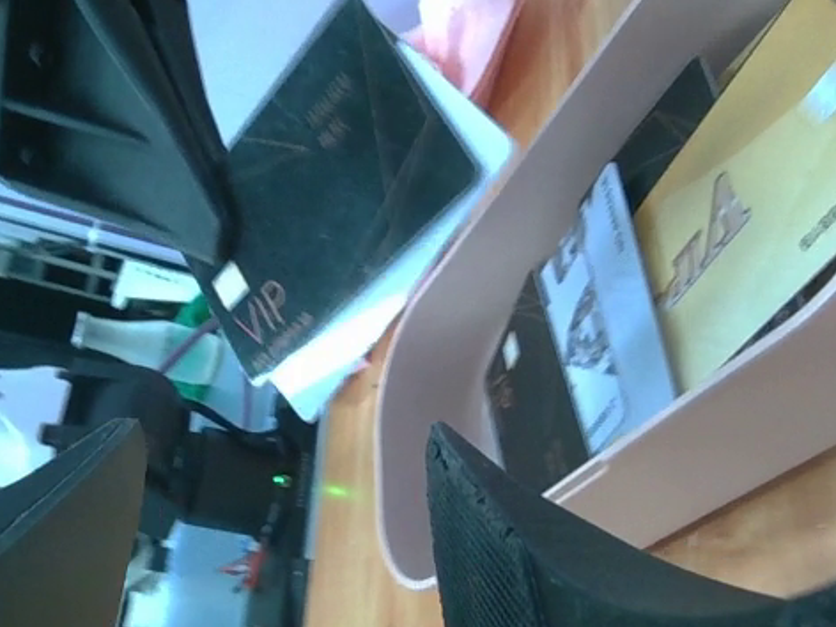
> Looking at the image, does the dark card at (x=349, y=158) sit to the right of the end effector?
yes
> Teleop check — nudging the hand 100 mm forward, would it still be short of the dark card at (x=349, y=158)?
no
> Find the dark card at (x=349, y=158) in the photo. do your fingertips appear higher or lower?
lower
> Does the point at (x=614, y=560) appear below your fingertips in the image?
yes
